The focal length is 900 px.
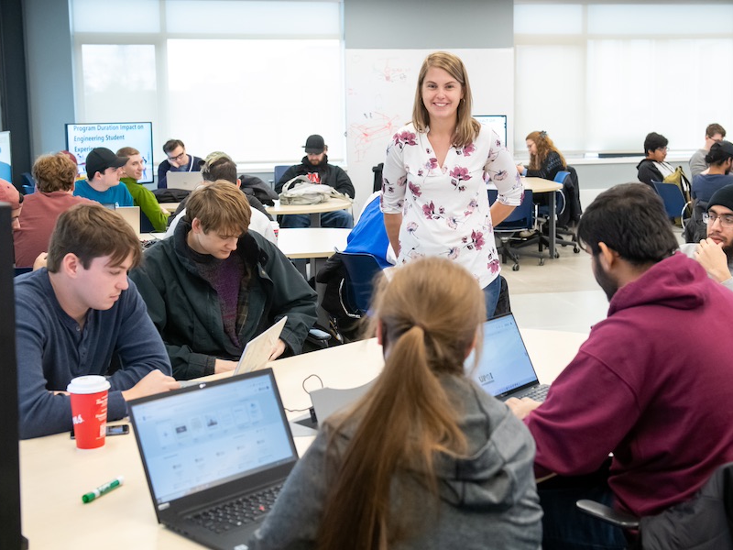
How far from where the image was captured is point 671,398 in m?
1.74

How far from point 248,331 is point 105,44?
786 centimetres

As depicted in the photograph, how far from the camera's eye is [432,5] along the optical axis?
10.4 metres

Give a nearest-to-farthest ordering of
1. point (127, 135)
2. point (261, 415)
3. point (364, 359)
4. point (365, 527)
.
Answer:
point (365, 527)
point (261, 415)
point (364, 359)
point (127, 135)

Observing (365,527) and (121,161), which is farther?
(121,161)

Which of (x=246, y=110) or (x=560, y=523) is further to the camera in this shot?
(x=246, y=110)

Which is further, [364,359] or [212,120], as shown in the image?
[212,120]

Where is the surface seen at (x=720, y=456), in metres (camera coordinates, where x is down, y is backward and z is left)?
(0.35, -1.74, -0.68)

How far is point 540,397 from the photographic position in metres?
2.36

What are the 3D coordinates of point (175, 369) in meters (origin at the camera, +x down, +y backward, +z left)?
(0.29, -2.76, 0.58)

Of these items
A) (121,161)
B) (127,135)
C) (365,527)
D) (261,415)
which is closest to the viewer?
(365,527)

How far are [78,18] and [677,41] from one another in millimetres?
7071

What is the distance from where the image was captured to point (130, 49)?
1001 cm

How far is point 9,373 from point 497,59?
33.2 ft

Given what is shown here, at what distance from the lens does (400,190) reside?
11.1 ft

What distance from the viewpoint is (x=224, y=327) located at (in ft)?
9.70

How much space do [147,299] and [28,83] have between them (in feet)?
25.4

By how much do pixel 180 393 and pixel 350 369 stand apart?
3.14ft

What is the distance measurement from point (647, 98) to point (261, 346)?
983 cm

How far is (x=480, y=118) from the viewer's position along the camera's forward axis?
10080 mm

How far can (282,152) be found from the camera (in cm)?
1048

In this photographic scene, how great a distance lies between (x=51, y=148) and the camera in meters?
9.88

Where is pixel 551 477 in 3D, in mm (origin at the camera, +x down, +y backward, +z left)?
(446, -1996, -408)
